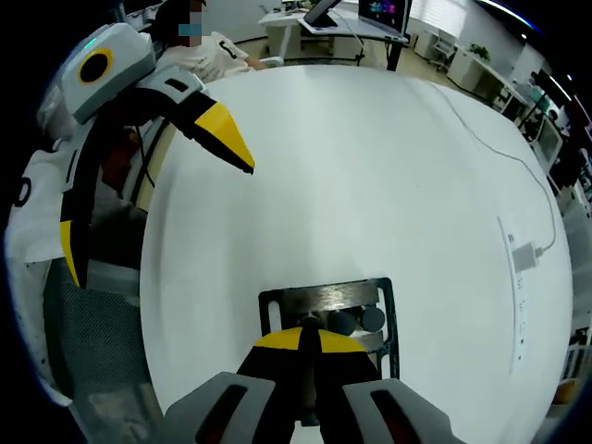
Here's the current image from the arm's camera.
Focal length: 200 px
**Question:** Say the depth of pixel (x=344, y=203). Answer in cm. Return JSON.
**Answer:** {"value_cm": 22.6}

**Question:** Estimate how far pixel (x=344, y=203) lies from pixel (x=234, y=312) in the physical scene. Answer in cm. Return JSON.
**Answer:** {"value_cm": 17.5}

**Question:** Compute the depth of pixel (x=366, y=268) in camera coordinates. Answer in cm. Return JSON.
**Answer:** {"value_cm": 20.1}

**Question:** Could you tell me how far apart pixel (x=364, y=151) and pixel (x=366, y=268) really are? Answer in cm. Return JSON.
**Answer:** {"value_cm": 16.4}

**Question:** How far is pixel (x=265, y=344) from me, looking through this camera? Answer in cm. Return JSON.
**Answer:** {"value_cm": 8.1}

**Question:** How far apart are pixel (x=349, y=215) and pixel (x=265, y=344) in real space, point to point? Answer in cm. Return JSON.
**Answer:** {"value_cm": 17.3}

